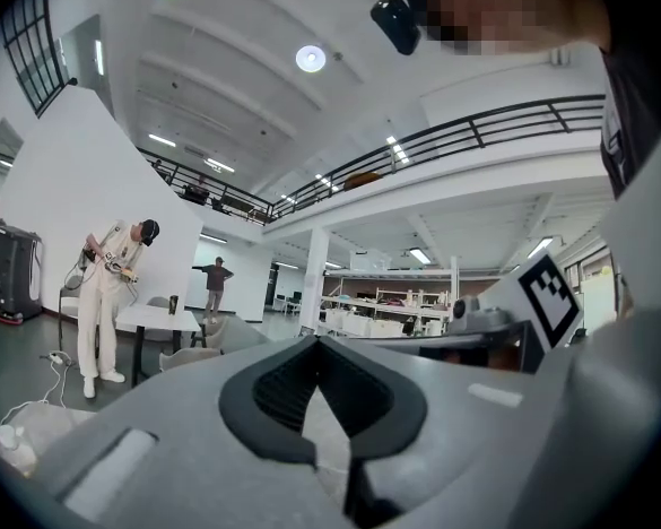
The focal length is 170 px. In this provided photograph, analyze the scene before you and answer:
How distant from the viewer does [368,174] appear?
109.58 inches

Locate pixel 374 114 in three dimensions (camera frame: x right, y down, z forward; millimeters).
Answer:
(1025, -3274, 2940)

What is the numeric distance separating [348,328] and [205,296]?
4.58 m

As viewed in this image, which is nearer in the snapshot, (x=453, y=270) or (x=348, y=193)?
(x=453, y=270)

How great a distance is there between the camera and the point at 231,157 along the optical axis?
222.62 inches

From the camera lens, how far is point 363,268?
7.615ft

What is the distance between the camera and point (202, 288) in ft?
14.27

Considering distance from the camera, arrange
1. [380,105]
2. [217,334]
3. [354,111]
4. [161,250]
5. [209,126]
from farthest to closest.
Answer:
[209,126], [354,111], [380,105], [161,250], [217,334]

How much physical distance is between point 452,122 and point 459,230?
1914 mm

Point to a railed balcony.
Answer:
(469,136)

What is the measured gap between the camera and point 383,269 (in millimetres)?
2324

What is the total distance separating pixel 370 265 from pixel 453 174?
1.49 meters

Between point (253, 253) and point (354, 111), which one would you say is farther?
point (253, 253)

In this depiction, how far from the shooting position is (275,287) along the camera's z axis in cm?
658.3

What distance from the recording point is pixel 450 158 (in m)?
1.49

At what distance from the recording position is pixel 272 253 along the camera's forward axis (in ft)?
20.45

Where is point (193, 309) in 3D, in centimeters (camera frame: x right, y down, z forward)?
(-401.1, 138.8, 413.2)

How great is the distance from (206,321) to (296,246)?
11.299ft
